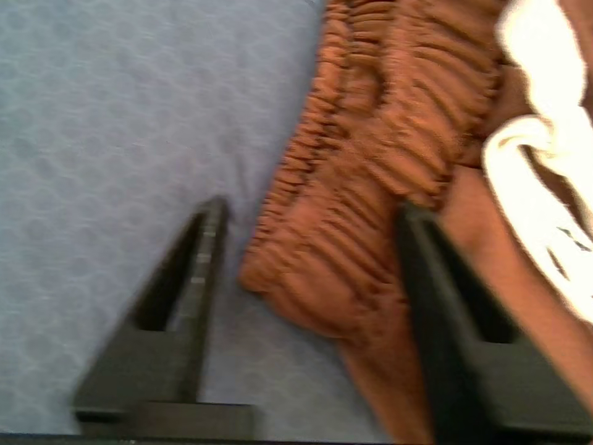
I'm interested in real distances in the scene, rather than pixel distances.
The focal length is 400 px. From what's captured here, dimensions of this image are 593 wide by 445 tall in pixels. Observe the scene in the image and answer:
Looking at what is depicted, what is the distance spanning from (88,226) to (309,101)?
0.227 ft

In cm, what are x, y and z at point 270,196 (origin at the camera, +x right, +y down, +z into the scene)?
(-0.7, -0.7, 10.9)

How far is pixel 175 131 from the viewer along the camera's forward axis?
11.4 cm

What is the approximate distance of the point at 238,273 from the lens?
10.8cm

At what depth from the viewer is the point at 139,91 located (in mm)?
113

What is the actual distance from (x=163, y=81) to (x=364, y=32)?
0.192ft

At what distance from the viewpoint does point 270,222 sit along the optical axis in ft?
0.357

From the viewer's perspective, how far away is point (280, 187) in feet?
0.358

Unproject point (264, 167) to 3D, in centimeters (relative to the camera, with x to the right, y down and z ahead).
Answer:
(-1.0, -1.6, 11.8)

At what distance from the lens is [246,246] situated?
110 mm

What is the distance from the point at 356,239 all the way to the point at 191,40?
75 millimetres

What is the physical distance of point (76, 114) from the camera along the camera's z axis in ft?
0.355

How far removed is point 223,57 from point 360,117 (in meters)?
0.045

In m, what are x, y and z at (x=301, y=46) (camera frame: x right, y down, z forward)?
(0.001, -0.055, 0.125)

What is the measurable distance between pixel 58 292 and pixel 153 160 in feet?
0.142

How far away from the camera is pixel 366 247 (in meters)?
0.109

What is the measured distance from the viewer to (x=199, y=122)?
4.54 inches

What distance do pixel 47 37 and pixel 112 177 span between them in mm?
43
